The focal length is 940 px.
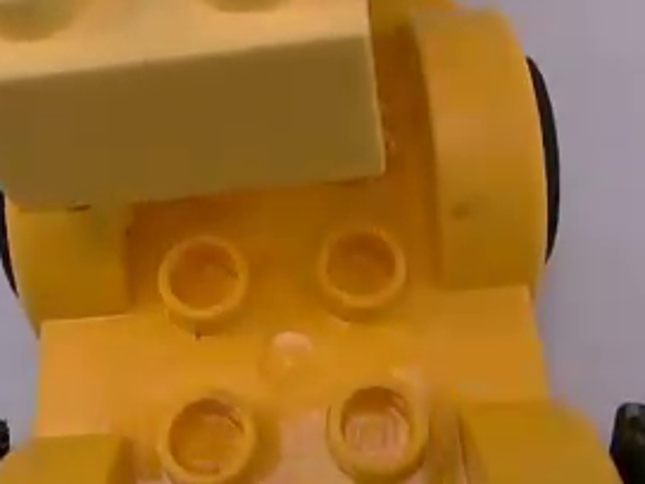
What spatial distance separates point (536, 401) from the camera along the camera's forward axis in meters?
0.091

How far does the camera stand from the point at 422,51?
3.85 inches

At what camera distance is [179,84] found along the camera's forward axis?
0.066m

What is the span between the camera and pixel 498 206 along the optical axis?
3.70 inches

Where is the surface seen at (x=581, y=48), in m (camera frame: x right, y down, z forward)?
(0.038, -0.028, 0.134)

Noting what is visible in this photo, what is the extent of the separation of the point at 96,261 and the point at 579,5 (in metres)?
0.083

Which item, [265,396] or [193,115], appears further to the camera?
[265,396]

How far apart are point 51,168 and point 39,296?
0.026m

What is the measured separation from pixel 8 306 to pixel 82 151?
0.187 feet

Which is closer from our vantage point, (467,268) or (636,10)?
(467,268)

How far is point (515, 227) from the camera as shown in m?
0.095

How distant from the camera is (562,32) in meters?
0.135

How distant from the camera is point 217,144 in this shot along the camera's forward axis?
0.073 m

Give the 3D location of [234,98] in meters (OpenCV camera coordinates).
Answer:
(-0.006, -0.011, 0.068)

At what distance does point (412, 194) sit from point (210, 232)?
2.2 centimetres

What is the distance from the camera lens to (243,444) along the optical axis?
0.087 metres

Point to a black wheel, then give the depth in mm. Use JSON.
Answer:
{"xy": [550, 156], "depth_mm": 103}
